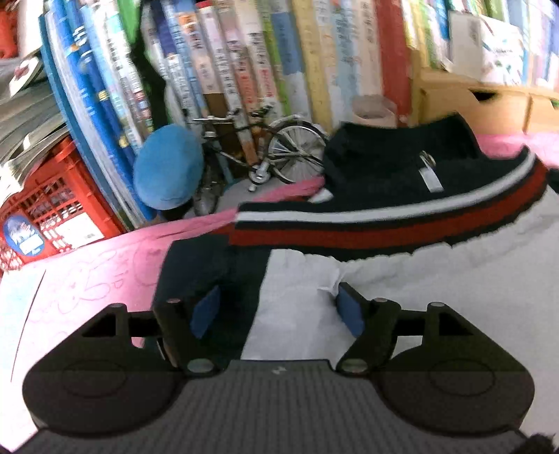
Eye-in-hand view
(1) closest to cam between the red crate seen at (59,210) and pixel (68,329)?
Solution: pixel (68,329)
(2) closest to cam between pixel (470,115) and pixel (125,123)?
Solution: pixel (125,123)
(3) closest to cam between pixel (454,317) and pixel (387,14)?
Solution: pixel (454,317)
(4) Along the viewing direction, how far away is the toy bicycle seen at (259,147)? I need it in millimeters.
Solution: 263 mm
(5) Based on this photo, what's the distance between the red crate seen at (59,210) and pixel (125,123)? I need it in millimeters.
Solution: 135 mm
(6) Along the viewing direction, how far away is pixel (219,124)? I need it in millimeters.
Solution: 247 mm
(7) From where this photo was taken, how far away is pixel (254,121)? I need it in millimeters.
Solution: 255 mm
